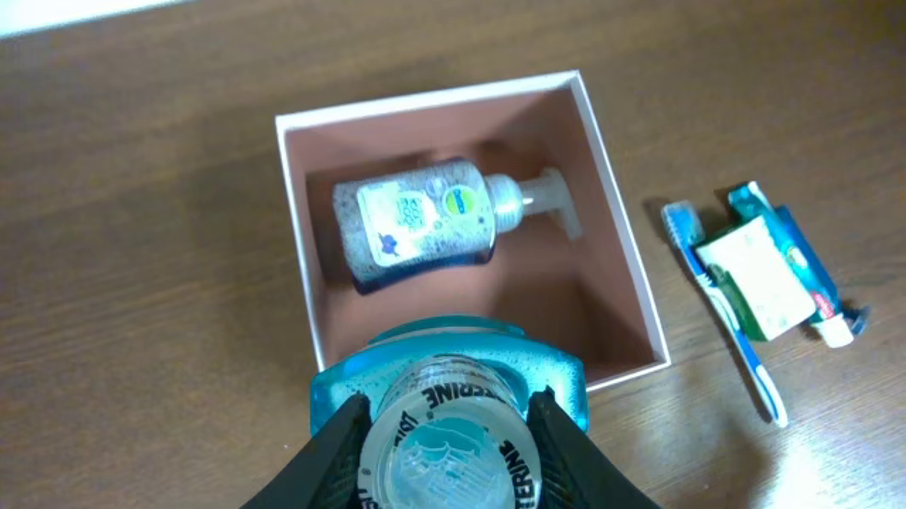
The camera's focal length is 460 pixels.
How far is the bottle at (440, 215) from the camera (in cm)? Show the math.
Physical span ≈ 16.5 cm
Opposite edges: (343, 241), (565, 183)
Span in the image = √((565 − 343)² + (241 − 183)²) = 229 px
Distance from the camera = focal length × physical span / span in the image = 460 × 16.5 / 229 = 33.1 cm
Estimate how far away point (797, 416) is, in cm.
36.2
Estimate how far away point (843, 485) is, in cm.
35.5
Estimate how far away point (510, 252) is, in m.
0.359
